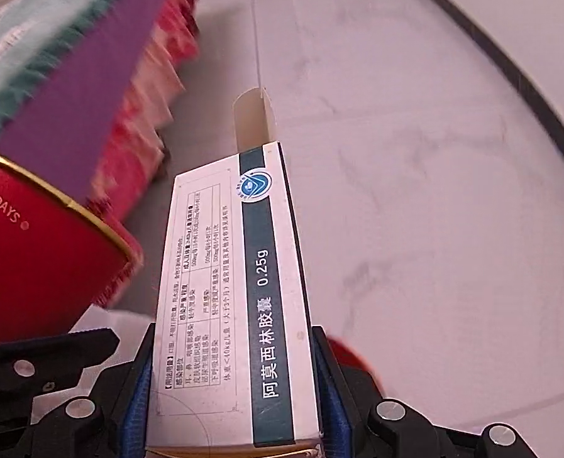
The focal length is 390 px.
1. How much distance separates the camera from the point at (477, 174) (millimetres)?
817 millimetres
2. Which is farther from the spot the photo was taken from, the point at (168, 55) or the point at (401, 325)?
The point at (168, 55)
3. Find the distance between the point at (504, 61) and the camera. Give it in millimetres.
969 millimetres
4. What is the depth value of the point at (205, 294) (millimetres)?
104 millimetres
5. hey which is further back, the point at (434, 83) or the point at (497, 413)
The point at (434, 83)
